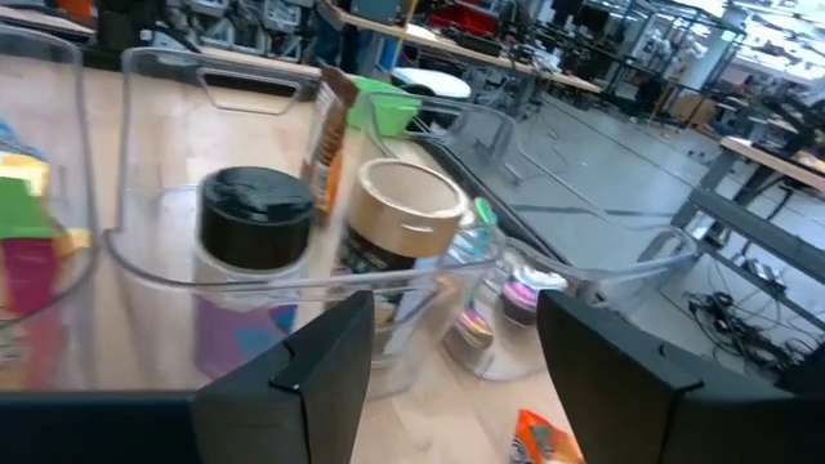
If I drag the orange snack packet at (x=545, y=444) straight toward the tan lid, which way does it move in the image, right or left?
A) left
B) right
A
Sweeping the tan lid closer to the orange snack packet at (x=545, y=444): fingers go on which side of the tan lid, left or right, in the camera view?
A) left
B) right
A
